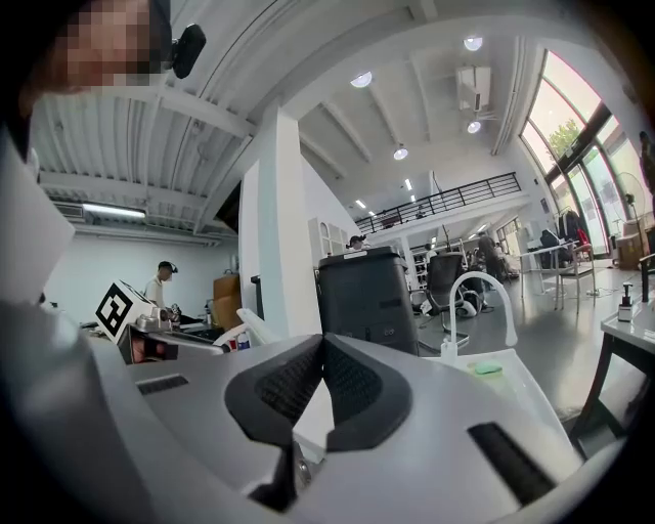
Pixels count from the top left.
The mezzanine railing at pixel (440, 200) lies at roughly 4.7 metres from the camera.
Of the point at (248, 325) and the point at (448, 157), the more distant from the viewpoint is the point at (448, 157).
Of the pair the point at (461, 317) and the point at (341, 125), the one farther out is the point at (341, 125).
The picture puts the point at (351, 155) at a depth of 5.3 metres.
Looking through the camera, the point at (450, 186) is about 4.4 metres away.
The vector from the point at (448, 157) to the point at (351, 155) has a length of 3.6 metres.
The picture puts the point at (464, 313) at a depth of 1.8 metres.
